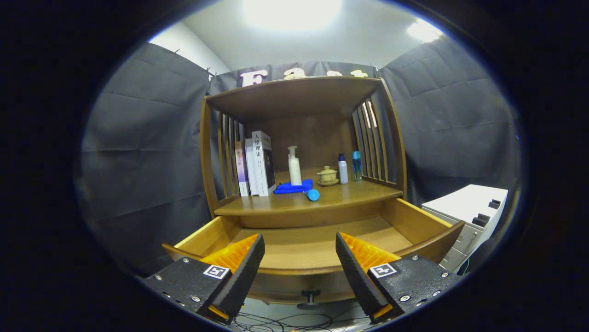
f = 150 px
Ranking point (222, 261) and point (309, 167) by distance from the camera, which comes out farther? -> Point (309, 167).
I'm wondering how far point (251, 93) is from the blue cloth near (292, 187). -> 15.6 inches.
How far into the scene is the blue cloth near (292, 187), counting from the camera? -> 22.0 inches.
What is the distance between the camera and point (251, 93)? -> 14.7 inches.
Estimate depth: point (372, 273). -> 2.4 inches.
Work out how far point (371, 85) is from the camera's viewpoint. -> 13.5 inches.
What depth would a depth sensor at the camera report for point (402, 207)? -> 12.0 inches.
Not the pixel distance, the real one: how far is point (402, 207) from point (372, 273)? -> 13.0 inches.
